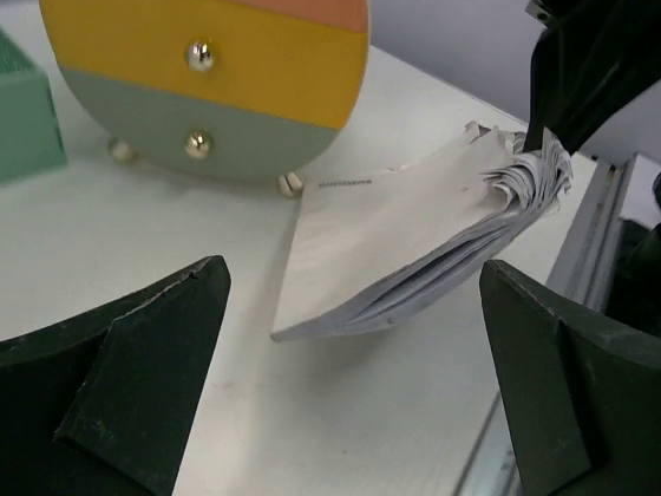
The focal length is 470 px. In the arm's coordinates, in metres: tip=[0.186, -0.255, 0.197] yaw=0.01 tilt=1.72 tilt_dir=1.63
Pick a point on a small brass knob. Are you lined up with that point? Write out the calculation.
Small brass knob: pixel (197, 147)
Where the gripper would land if it went straight down: (267, 472)
Error right in the image ~ -0.103 m
Error up in the image ~ 0.216 m
Image right, in the arm's axes = (cos(yaw), sin(yaw)) = (cos(0.01), sin(0.01)) = (1.000, 0.010)
Image up, in the arm's axes = (-sin(yaw), cos(yaw)) = (-0.010, 1.000)
Move = error right * image right + error up * image up = -0.103 * (1.000, 0.010) + 0.216 * (-0.010, 1.000) = (-0.105, 0.215) m
New position = tip + move = (0.186, -0.255) + (-0.105, 0.215) = (0.081, -0.040) m
Distance to move = sqrt((-0.105)**2 + 0.215**2) = 0.239 m
Lined up (within 0.02 m)? 0.239 >= 0.02, so no
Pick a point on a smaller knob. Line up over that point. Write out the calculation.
Smaller knob: pixel (201, 59)
Where the gripper would land if it went straight down: (267, 472)
Error right in the image ~ -0.105 m
Error up in the image ~ 0.218 m
Image right, in the arm's axes = (cos(yaw), sin(yaw)) = (cos(0.01), sin(0.01)) = (1.000, 0.010)
Image up, in the arm's axes = (-sin(yaw), cos(yaw)) = (-0.010, 1.000)
Move = error right * image right + error up * image up = -0.105 * (1.000, 0.010) + 0.218 * (-0.010, 1.000) = (-0.107, 0.217) m
New position = tip + move = (0.186, -0.255) + (-0.107, 0.217) = (0.079, -0.038) m
Distance to move = sqrt((-0.107)**2 + 0.217**2) = 0.242 m
Lined up before the move (within 0.02 m)? 0.242 >= 0.02, so no
